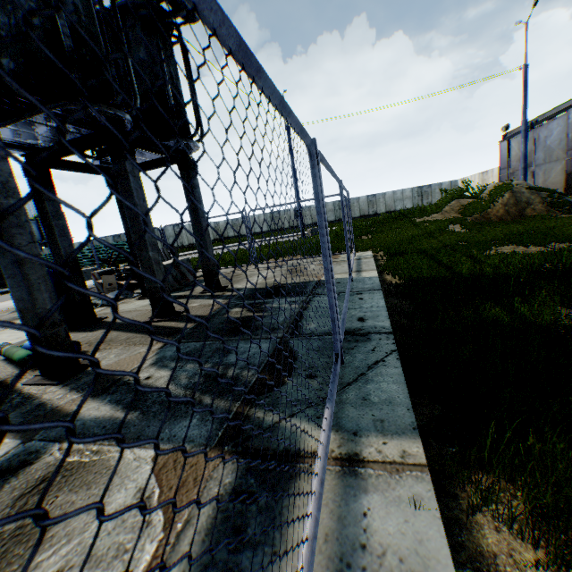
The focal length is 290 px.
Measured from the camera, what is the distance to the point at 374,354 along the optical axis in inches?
123

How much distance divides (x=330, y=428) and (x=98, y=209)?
75.3 inches

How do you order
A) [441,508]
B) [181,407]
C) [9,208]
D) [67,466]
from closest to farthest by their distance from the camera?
[9,208] → [441,508] → [67,466] → [181,407]

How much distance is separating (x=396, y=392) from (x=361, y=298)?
2.81m

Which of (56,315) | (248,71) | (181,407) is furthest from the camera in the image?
(56,315)

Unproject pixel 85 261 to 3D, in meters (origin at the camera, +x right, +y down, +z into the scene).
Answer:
(-23.77, -2.91, 33.88)

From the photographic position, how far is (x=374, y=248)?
11.4 m

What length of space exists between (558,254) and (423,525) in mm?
7216

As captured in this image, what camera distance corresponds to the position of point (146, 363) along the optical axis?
387 centimetres

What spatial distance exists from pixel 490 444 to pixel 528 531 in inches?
17.4

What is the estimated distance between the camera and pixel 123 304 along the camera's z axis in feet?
26.8

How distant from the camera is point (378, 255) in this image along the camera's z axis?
1045 centimetres

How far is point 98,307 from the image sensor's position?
8.25m

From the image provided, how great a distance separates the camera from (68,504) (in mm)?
1855

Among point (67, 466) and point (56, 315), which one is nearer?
point (67, 466)

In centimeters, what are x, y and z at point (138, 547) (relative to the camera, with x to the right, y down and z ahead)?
(-79, 139, 152)

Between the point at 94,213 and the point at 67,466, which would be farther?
the point at 67,466

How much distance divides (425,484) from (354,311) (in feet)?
9.98

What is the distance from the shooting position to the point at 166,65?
6.64 meters

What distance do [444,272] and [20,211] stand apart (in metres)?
7.05

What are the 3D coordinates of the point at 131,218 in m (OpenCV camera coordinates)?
(-2.95, -1.29, 5.47)

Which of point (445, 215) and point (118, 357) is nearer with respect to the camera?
point (118, 357)

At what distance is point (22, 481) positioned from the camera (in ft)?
6.95
